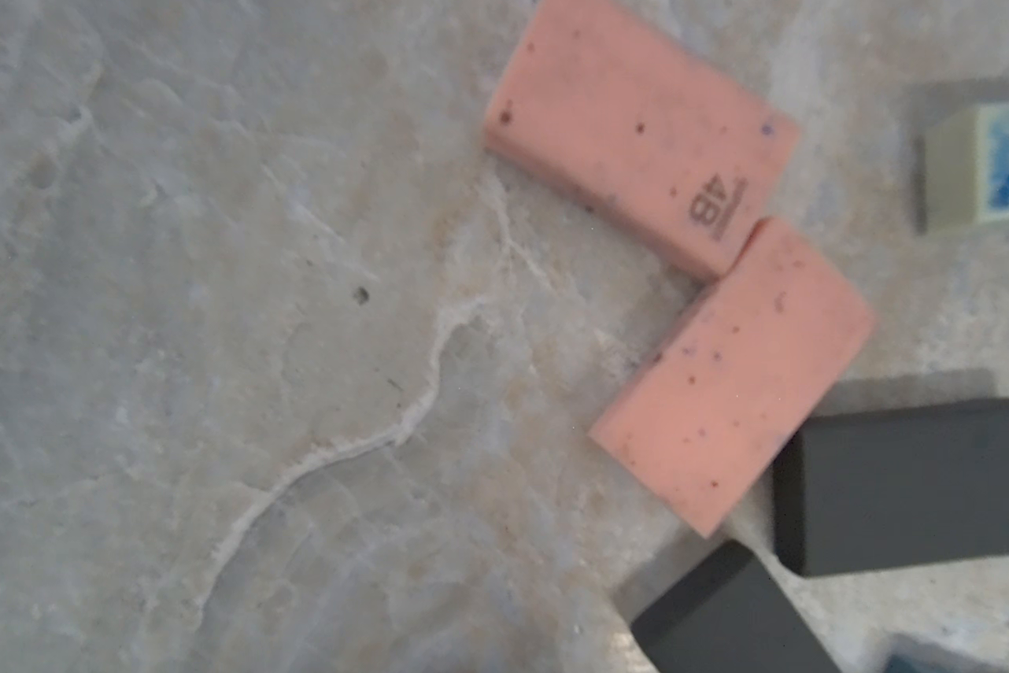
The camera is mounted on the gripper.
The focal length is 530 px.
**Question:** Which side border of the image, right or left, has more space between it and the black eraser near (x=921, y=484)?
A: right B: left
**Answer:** B

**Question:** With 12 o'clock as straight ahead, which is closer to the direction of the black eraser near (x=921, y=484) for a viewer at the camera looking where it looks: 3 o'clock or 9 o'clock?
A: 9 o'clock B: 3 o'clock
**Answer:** B

